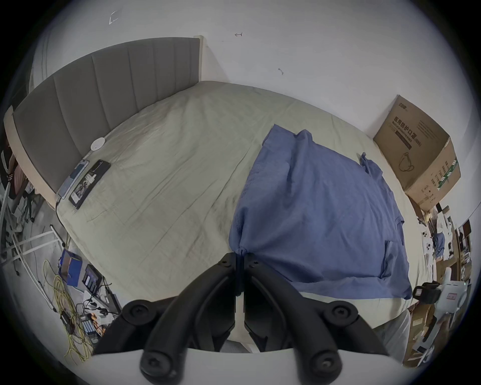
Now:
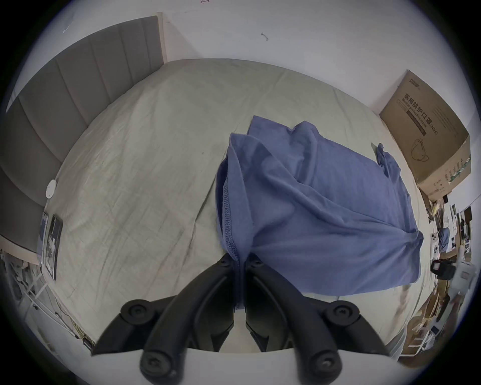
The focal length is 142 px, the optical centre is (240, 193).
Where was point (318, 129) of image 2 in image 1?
[313, 137]
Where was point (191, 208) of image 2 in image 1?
[234, 160]
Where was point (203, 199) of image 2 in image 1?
[241, 157]
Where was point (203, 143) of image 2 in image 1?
[240, 133]
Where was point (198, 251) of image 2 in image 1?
[237, 179]
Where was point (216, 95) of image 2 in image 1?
[246, 110]
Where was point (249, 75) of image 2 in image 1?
[267, 101]
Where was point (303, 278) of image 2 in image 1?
[302, 207]
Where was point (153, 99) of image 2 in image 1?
[200, 105]
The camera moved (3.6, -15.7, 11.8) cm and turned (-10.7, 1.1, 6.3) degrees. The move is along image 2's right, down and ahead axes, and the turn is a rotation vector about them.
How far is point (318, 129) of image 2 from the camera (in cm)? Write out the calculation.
Match in image 1: (313, 137)
Lens distortion: too large to triangulate
Depth by eye ≈ 30.6 cm
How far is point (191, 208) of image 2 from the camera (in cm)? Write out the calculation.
Match in image 1: (234, 160)
Lens distortion: small
Corrected for the turn = (234, 160) rotated by (10.7, -1.1, -6.3) degrees = (225, 132)
Disparity in y = 132 - 208 = -76 px
Pixels from centre = 132 - 193 = -61 px
Depth = (focal length * move down - pixels from centre * move ahead) / disparity = (142 * (-15.7) - (-61) * 11.8) / (-76) = (-2229.4 - (-719.8)) / (-76) = -1509.6 / (-76) = 19.9 cm
